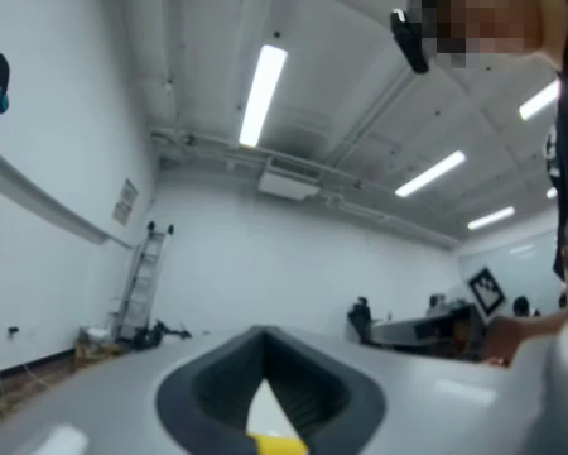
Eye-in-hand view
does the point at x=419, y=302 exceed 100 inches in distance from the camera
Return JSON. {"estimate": true}
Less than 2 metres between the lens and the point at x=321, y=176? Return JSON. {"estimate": false}
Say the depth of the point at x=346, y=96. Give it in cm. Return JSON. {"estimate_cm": 219.0}
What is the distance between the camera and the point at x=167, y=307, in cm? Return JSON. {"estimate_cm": 235.1}
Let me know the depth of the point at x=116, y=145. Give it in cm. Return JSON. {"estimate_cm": 155.2}
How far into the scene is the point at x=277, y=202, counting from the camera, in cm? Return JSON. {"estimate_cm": 356.7}
